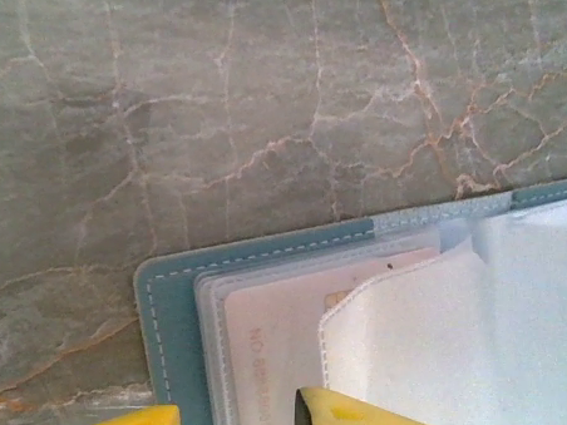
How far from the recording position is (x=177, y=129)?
0.105 meters

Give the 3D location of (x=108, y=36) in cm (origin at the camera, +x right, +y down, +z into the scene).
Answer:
(-3.5, -3.5, 9.7)

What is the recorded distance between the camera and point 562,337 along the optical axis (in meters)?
0.156

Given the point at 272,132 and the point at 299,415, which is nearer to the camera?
the point at 299,415

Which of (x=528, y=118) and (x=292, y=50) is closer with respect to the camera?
(x=292, y=50)

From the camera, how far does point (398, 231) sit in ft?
0.427

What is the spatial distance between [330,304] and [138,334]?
47mm

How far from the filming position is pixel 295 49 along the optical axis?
113 mm

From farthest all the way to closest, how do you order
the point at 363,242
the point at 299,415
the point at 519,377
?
the point at 519,377 → the point at 363,242 → the point at 299,415

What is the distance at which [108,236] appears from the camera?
0.102m

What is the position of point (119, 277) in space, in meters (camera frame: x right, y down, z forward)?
(-0.036, 0.014, 0.104)

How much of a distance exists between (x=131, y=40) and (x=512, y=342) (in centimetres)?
13.1

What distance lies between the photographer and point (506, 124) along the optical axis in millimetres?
139

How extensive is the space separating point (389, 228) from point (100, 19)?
0.272 feet

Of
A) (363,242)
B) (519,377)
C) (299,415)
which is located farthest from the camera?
(519,377)

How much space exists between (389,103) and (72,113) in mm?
74

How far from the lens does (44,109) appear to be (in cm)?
9.4

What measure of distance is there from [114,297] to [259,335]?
1.40 inches

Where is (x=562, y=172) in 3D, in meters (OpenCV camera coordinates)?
(0.079, -0.011, 0.149)

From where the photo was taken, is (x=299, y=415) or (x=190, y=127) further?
(x=190, y=127)

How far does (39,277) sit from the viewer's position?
0.098 m

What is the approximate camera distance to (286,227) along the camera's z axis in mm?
118
